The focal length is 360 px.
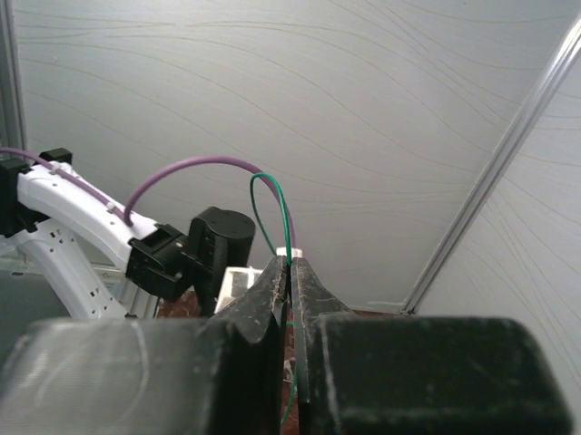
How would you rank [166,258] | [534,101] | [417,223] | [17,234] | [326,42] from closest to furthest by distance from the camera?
[166,258]
[17,234]
[326,42]
[534,101]
[417,223]

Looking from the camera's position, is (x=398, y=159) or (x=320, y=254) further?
(x=320, y=254)

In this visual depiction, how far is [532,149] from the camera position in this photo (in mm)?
774

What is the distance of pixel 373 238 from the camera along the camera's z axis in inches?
36.77

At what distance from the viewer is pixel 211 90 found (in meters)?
0.69

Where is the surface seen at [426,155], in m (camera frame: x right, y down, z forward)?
(0.310, -0.151, 0.825)

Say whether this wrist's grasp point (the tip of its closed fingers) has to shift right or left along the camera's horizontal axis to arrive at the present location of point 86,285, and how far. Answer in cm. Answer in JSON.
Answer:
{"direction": "left", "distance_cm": 29.9}

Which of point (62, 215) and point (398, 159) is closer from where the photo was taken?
point (62, 215)

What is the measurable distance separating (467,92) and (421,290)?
555 mm

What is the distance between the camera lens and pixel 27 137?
696 mm

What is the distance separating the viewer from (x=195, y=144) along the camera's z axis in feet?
2.44

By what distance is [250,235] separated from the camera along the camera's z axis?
392mm

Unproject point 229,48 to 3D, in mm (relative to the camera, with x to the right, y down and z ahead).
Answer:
(-118, -318, 655)

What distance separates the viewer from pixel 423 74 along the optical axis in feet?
2.38

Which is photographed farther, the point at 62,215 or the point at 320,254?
the point at 320,254

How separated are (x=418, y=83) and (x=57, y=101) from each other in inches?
28.05

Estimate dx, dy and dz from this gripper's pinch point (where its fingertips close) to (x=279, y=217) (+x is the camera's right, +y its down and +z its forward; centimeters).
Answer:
(-2.7, -2.6, 70.3)

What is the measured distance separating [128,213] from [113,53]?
0.38 m

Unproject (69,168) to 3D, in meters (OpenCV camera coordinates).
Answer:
(-0.293, -0.068, 0.463)

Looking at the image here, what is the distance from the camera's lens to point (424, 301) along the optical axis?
1.05 metres

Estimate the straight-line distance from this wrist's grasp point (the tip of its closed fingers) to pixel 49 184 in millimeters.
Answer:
409

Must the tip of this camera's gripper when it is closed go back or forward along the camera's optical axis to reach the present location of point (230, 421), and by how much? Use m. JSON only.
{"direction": "back", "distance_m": 0.113}

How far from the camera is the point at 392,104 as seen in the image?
29.57 inches

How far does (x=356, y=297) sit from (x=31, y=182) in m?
0.84

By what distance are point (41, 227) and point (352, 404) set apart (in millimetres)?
573

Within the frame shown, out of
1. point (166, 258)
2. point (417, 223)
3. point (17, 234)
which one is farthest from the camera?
point (417, 223)

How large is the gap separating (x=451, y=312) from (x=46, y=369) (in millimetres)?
1028
